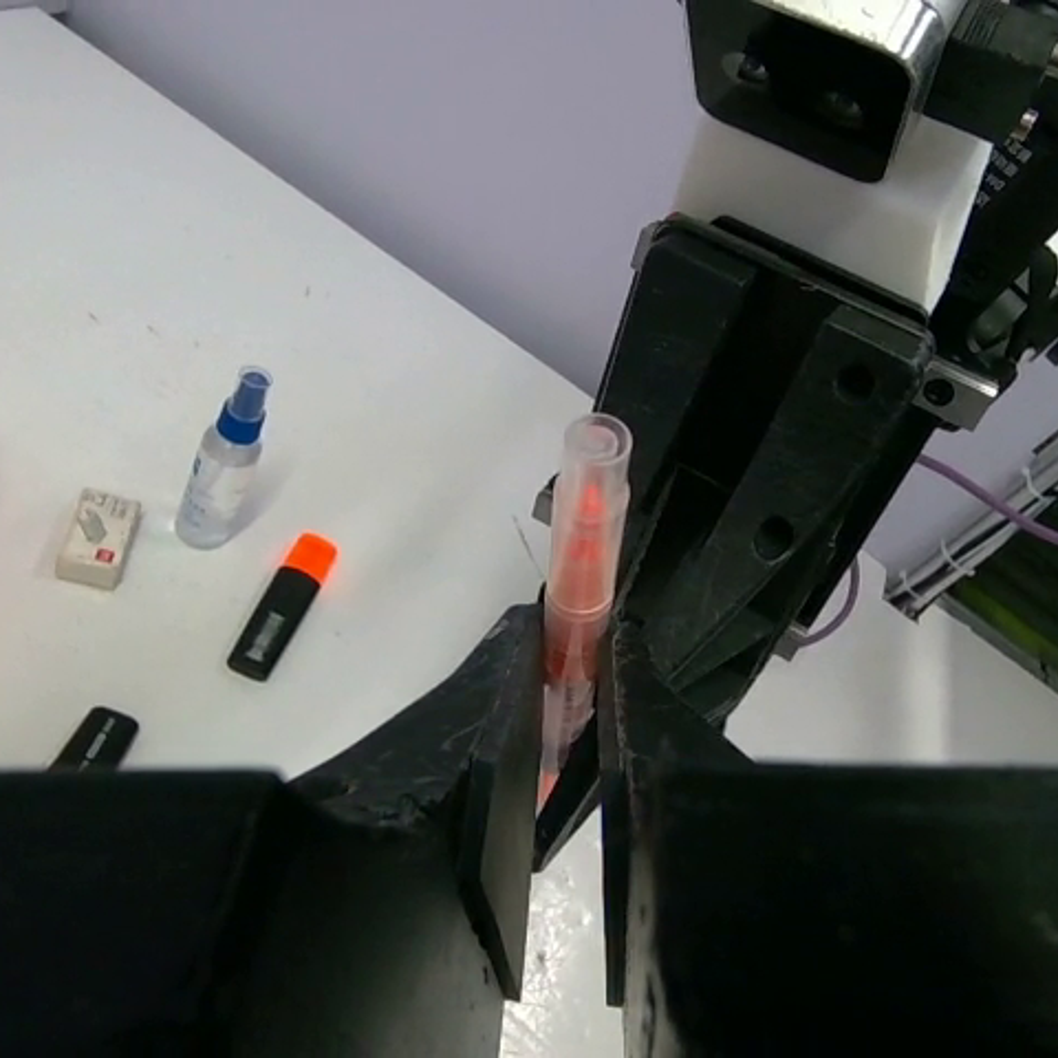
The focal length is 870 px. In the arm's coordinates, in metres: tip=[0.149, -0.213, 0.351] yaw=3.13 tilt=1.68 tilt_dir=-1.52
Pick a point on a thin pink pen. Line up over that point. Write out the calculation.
Thin pink pen: pixel (585, 543)
Spot straight below the gripper: below the picture
Error right in the picture ≈ -0.012 m
Error up in the picture ≈ -0.008 m, after correcting for the viewing angle (in raw pixels, the point is above the landing spot)
Picture right, in the arm's axes = (cos(yaw), sin(yaw)) = (cos(3.13), sin(3.13)) = (-1.000, 0.012)
Picture up, in the arm's axes = (-sin(yaw), cos(yaw)) = (-0.012, -1.000)
Move = error right × picture right + error up × picture up = -0.012 × (-1.000, 0.012) + (-0.008) × (-0.012, -1.000) = (0.012, 0.008) m
Goal = tip + move = (0.149, -0.213) + (0.012, 0.008) = (0.161, -0.205) m
Distance to move = √(0.012² + 0.008²) = 0.014 m
Lined up before the move (within 0.02 m)? 0.014 < 0.02, so yes
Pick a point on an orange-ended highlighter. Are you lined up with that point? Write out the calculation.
Orange-ended highlighter: pixel (278, 605)
Spot straight below the gripper: below the picture
Error right in the picture ≈ -0.030 m
Error up in the picture ≈ 0.242 m
Picture right, in the arm's axes = (cos(yaw), sin(yaw)) = (cos(3.13), sin(3.13)) = (-1.000, 0.012)
Picture up, in the arm's axes = (-sin(yaw), cos(yaw)) = (-0.012, -1.000)
Move = error right × picture right + error up × picture up = -0.030 × (-1.000, 0.012) + 0.242 × (-0.012, -1.000) = (0.027, -0.242) m
Goal = tip + move = (0.149, -0.213) + (0.027, -0.242) = (0.176, -0.455) m
Distance to move = √(0.027² + (-0.242)²) = 0.244 m
Lined up (within 0.02 m)? 0.244 ≥ 0.02, so no
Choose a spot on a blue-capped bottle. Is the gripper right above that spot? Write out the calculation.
Blue-capped bottle: pixel (223, 459)
Spot straight below the gripper: below the picture
Error right in the picture ≈ -0.087 m
Error up in the picture ≈ 0.271 m
Picture right, in the arm's axes = (cos(yaw), sin(yaw)) = (cos(3.13), sin(3.13)) = (-1.000, 0.012)
Picture up, in the arm's axes = (-sin(yaw), cos(yaw)) = (-0.012, -1.000)
Move = error right × picture right + error up × picture up = -0.087 × (-1.000, 0.012) + 0.271 × (-0.012, -1.000) = (0.084, -0.272) m
Goal = tip + move = (0.149, -0.213) + (0.084, -0.272) = (0.233, -0.485) m
Distance to move = √(0.084² + (-0.272)²) = 0.285 m
Lined up (within 0.02 m)? 0.285 ≥ 0.02, so no
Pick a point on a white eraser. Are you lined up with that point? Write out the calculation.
White eraser: pixel (100, 534)
Spot straight below the gripper: below the picture
Error right in the picture ≈ -0.131 m
Error up in the picture ≈ 0.242 m
Picture right, in the arm's axes = (cos(yaw), sin(yaw)) = (cos(3.13), sin(3.13)) = (-1.000, 0.012)
Picture up, in the arm's axes = (-sin(yaw), cos(yaw)) = (-0.012, -1.000)
Move = error right × picture right + error up × picture up = -0.131 × (-1.000, 0.012) + 0.242 × (-0.012, -1.000) = (0.128, -0.244) m
Goal = tip + move = (0.149, -0.213) + (0.128, -0.244) = (0.277, -0.457) m
Distance to move = √(0.128² + (-0.244)²) = 0.276 m
Lined up (within 0.02 m)? 0.276 ≥ 0.02, so no
